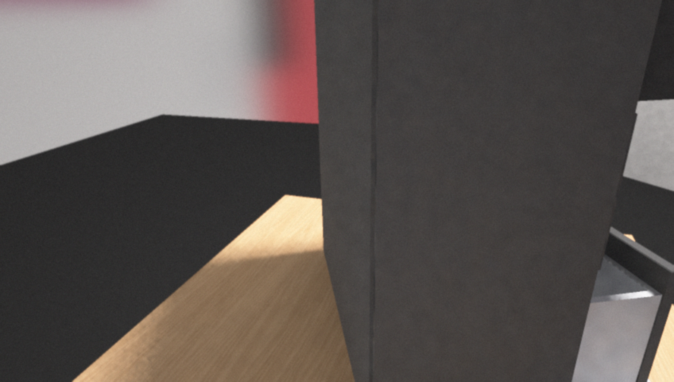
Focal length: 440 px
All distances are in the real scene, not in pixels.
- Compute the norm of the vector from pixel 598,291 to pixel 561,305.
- 14.2 centimeters.
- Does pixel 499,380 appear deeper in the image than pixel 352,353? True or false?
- False.
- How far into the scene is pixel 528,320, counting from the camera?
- 39.0 centimeters.
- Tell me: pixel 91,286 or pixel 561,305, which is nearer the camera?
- Pixel 561,305.
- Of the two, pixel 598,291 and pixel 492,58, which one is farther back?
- Pixel 598,291.
